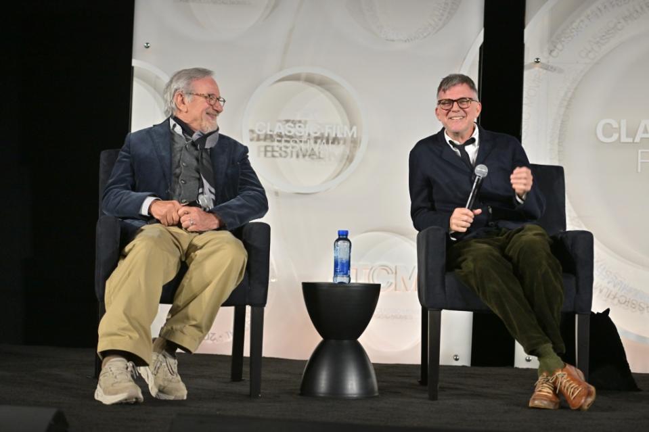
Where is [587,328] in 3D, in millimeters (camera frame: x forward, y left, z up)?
(5738, -945, -404)

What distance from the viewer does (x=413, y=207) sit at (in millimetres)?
6633

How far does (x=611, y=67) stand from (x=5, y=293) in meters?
3.67

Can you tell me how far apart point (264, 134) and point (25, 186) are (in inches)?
57.0

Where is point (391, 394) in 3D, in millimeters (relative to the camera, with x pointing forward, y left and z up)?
(6000, -252, -673)

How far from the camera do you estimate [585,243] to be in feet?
19.1

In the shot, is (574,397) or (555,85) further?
(555,85)

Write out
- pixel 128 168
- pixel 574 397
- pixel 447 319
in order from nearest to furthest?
pixel 574 397 < pixel 128 168 < pixel 447 319

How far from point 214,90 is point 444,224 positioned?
1106 mm

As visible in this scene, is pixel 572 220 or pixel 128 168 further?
pixel 572 220

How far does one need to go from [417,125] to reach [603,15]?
3.91 feet

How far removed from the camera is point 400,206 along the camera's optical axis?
8.87m

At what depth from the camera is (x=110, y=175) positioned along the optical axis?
6504 millimetres

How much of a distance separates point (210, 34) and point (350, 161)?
1088mm

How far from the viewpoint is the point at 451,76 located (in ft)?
22.0

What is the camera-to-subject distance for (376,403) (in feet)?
17.9

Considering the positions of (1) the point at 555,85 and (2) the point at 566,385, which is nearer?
(2) the point at 566,385

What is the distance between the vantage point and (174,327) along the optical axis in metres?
5.32

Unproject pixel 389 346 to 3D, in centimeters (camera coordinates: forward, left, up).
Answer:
(876, -36, -72)

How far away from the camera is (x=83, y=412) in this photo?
15.1 feet

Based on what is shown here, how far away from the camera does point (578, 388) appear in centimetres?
505

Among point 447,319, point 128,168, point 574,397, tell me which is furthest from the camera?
point 447,319

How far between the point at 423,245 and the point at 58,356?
2.69 metres
